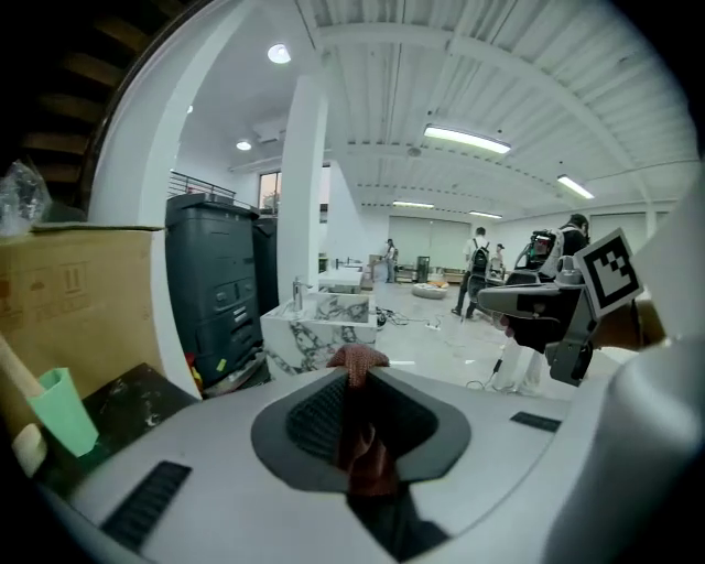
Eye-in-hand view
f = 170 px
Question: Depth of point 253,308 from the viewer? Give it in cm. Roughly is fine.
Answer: 97 cm.

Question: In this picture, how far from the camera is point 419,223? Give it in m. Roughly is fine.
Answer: 6.01 m.

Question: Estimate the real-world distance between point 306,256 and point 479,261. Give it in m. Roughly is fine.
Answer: 2.67 m.

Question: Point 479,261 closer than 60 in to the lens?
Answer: No.

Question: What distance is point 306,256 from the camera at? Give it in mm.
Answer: 1096 mm.

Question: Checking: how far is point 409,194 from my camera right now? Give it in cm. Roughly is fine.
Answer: 449 cm.

